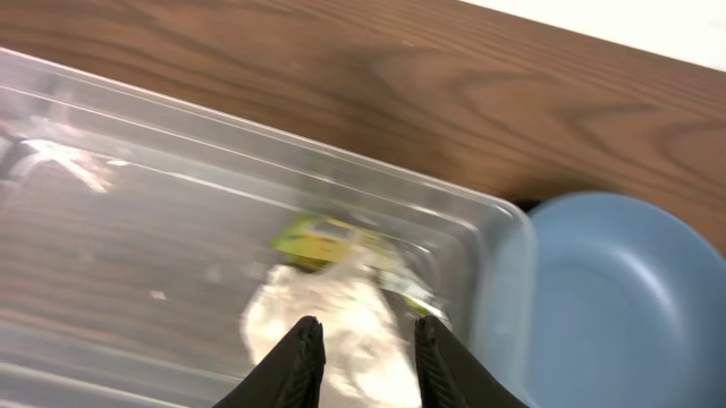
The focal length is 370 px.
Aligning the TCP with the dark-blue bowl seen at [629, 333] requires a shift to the right.
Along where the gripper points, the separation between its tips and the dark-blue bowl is 13.5cm.
